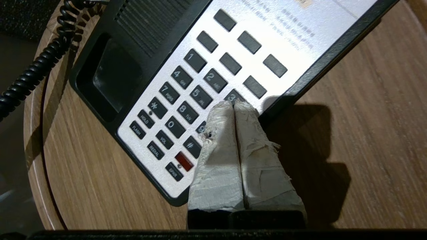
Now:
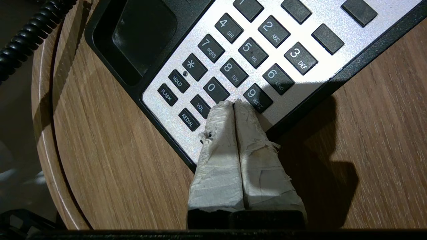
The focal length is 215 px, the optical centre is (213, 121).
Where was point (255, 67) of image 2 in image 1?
[203, 108]
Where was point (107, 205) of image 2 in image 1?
[92, 225]
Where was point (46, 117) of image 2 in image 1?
[37, 147]
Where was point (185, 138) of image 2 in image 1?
[153, 166]
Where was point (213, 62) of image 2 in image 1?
[171, 104]
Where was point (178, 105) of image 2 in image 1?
[147, 138]
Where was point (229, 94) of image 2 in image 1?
[184, 130]
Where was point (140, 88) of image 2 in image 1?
[116, 124]
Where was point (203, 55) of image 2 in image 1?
[163, 98]
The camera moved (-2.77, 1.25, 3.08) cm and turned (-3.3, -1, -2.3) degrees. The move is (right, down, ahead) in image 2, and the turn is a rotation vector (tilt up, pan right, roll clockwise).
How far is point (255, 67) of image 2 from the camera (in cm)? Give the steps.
Same point in image 1: (203, 108)
Lens distortion: small
With the camera's turn undone = (203, 108) rotated by (3.3, 1, 2.3) degrees = (207, 95)
Shift in x = 207 - 255 = -48 px
Pixels from centre = 207 - 213 = -6 px
Depth = (focal length · move right - pixels from centre · move ahead) / shift = (215 · (-2.77) - (-6) · 3.08) / (-48) = (-595.55 - (-18.48)) / (-48) = -577.07 / (-48) = 12.0 cm
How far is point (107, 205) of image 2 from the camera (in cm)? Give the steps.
Same point in image 1: (92, 225)
Lens distortion: small
With the camera's turn undone = (92, 225) rotated by (3.3, 1, 2.3) degrees = (96, 205)
Shift in x = 96 - 107 = -11 px
Pixels from centre = 96 - 213 = -117 px
Depth = (focal length · move right - pixels from centre · move ahead) / shift = (215 · (-2.77) - (-117) · 3.08) / (-11) = (-595.55 - (-360.36)) / (-11) = -235.19 / (-11) = 21.4 cm
